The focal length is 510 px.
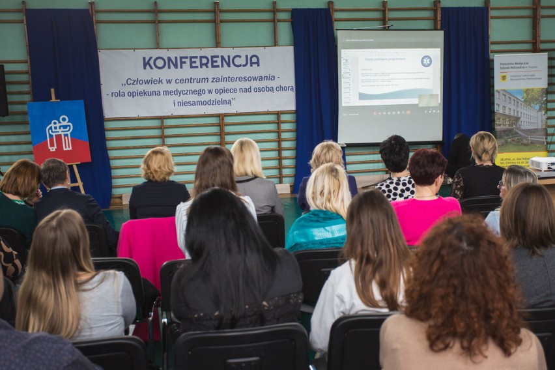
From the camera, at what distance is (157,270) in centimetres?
336

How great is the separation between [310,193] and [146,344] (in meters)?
1.25

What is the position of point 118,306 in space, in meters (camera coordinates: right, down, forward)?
(-0.61, 0.46, 1.94)

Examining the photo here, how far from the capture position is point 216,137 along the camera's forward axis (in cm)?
870

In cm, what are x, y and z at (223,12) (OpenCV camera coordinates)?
(-89, -286, 840)

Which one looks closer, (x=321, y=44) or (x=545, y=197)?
(x=545, y=197)

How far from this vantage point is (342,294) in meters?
1.89

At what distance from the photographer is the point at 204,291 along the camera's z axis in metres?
1.77

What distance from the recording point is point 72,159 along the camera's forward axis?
775 cm

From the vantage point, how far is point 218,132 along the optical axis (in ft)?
28.5

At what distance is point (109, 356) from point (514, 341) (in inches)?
45.4

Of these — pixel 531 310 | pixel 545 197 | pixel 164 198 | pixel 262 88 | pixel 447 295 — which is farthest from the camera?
pixel 262 88

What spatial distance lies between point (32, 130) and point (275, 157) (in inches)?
153

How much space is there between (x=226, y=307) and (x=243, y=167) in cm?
225

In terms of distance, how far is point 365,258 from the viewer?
188cm

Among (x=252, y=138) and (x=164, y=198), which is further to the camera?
(x=252, y=138)

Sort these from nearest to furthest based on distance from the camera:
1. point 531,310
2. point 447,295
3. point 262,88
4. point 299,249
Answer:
point 447,295 → point 531,310 → point 299,249 → point 262,88

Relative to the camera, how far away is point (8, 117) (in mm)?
8047

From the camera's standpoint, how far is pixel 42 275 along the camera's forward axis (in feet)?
5.86

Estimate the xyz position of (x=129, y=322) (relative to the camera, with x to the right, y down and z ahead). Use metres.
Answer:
(-0.61, 0.56, 2.09)

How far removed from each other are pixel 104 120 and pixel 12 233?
5207 millimetres

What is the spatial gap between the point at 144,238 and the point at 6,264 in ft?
3.05

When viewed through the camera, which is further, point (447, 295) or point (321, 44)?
point (321, 44)
